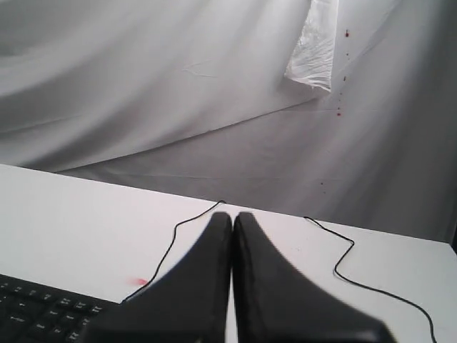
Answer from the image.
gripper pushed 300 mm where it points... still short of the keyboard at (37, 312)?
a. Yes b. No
b
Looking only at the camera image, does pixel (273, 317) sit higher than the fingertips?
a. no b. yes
a
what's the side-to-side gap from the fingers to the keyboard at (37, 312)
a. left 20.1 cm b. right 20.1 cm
a
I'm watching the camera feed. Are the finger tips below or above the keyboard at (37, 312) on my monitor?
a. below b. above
b
